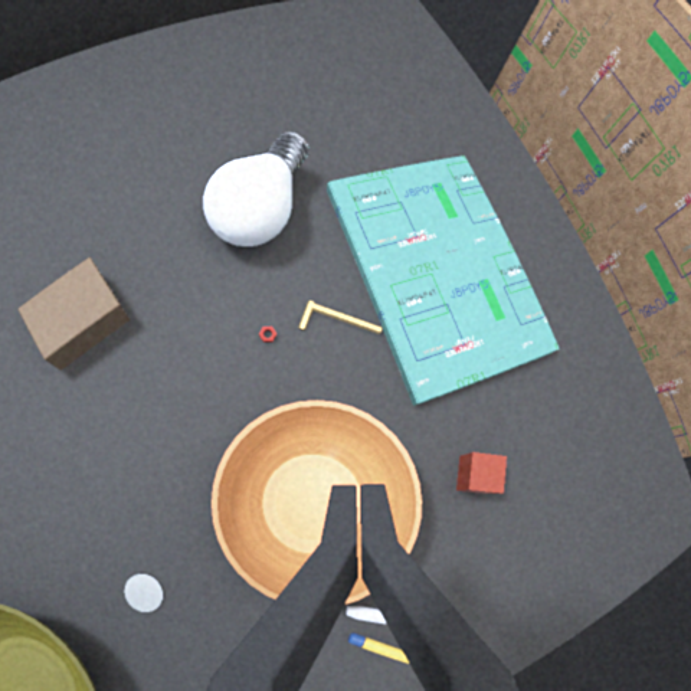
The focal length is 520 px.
What left/right and up/down correction puts the coin at <144, 592> dead ahead of the jaws in mm?
Answer:
129 mm left, 147 mm down
how far is the hand from the nut at <265, 330> at the finger tips
Answer in mm.
Answer:
208 mm
Is the gripper's aim off the hex key at <334, 314> by no more than 30 mm?
Answer:
Yes
Which side of the fingers is the block at <481, 472> on, and how far over in mm?
Answer:
79 mm right
what in-plane offset gets the end effector aligned with the pen at <377, 647> in the wrist cam view
Answer in mm.
Answer:
14 mm right, 183 mm down
